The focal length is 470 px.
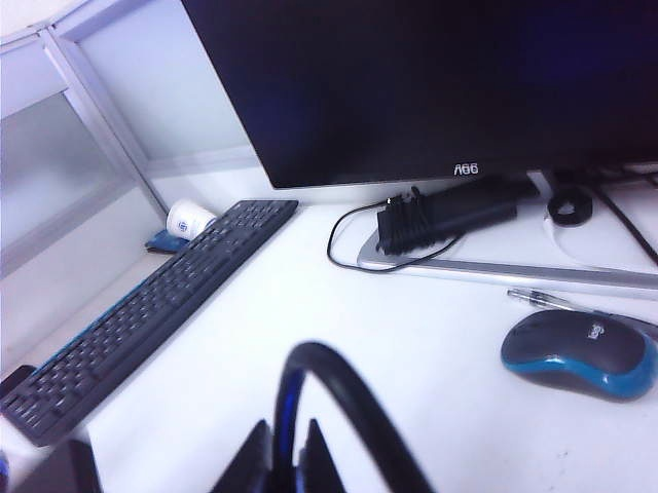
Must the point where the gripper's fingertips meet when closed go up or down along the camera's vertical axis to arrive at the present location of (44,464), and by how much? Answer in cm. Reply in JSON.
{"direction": "down", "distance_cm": 6.8}

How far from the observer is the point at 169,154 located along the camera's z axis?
0.900 meters

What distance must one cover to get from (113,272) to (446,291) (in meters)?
0.719

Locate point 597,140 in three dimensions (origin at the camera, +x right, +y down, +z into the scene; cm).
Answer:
(20.1, -8.0, 35.9)

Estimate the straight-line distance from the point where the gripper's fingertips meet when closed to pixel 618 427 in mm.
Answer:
275

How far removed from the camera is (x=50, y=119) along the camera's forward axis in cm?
84.6

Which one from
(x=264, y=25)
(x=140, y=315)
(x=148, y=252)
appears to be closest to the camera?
(x=264, y=25)

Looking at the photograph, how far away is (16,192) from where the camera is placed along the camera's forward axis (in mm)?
816

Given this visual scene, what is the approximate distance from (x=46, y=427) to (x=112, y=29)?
0.607 m

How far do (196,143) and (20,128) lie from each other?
0.301 m

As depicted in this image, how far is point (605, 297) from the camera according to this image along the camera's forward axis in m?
0.373

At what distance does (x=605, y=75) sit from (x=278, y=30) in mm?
291

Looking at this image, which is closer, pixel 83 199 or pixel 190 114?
pixel 190 114

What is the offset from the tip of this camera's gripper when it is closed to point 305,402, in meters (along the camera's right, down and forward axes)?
(-0.016, 0.098, 0.306)

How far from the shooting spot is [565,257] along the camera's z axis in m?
0.424

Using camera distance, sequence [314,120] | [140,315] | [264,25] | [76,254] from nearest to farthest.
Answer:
[264,25], [314,120], [140,315], [76,254]

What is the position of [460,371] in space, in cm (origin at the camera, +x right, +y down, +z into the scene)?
(9.8, 9.9, 36.7)

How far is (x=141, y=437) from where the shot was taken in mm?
444

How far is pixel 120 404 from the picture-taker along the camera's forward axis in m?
0.497

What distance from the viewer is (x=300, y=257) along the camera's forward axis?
0.611m

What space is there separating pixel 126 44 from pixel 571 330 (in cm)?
77.0

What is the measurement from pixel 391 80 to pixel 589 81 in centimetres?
16.1

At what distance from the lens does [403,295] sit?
47.0cm

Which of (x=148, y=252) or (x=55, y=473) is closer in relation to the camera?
(x=55, y=473)

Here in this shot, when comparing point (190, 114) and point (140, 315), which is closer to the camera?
point (140, 315)

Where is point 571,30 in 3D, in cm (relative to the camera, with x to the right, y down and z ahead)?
(16.2, -14.8, 32.2)

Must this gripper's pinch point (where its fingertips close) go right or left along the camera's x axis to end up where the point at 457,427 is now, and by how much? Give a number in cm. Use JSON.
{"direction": "right", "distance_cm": 9.4}
